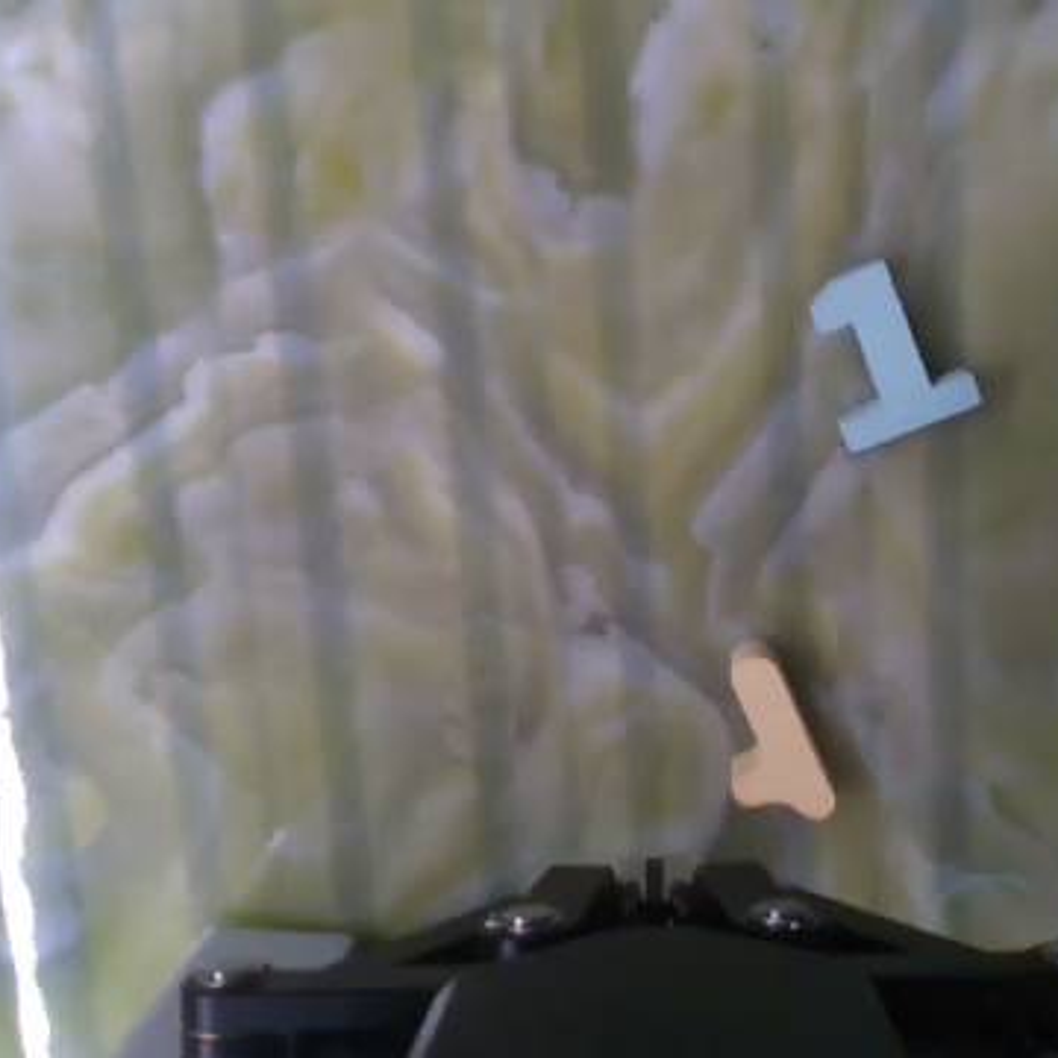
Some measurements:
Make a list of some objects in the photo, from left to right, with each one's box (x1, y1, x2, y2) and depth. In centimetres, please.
orange wooden piece: [729, 641, 835, 820]; 32.8 cm
light blue number one: [811, 262, 982, 453]; 30.5 cm

